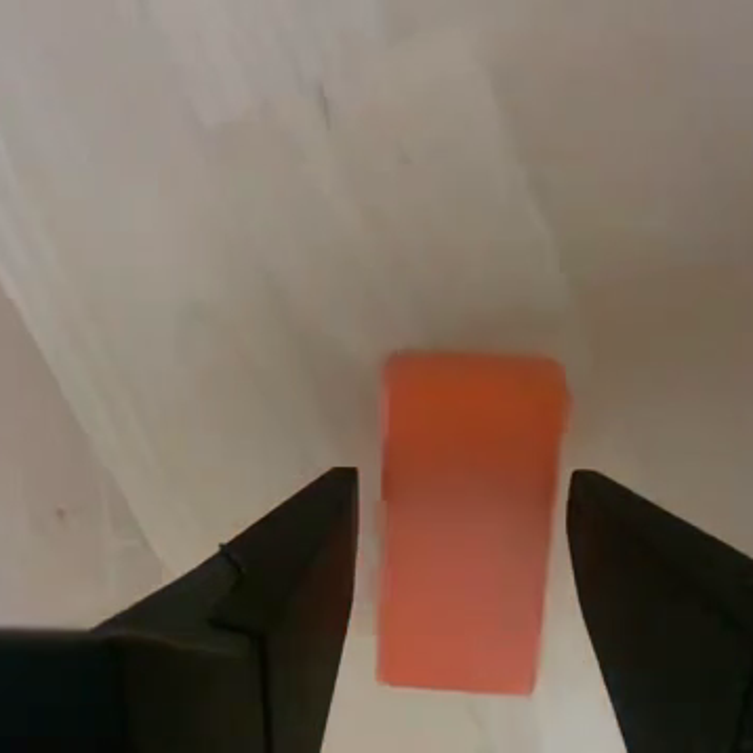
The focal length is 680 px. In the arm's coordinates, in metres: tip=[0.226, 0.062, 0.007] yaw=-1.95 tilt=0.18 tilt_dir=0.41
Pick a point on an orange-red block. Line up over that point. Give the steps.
Orange-red block: at (470, 520)
Spot straight below the gripper: (469, 479)
Offset right in the picture ≈ 0.000 m
Offset up in the picture ≈ -0.009 m
Picture right, in the arm's axes = (cos(yaw), sin(yaw)) = (cos(-1.95), sin(-1.95)) = (-0.370, -0.929)
Picture up, in the arm's axes = (-sin(yaw), cos(yaw)) = (0.929, -0.370)
Move = offset right × picture right + offset up × picture up = 0.000 × (-0.370, -0.929) + (-0.009) × (0.929, -0.370) = (-0.008, 0.003) m
Goal = tip + move = (0.226, 0.062) + (-0.008, 0.003) = (0.218, 0.065) m
Distance to move = √((-0.008)² + 0.003²) = 0.009 m
Lined up already (within 0.02 m)? 0.009 < 0.02, so yes
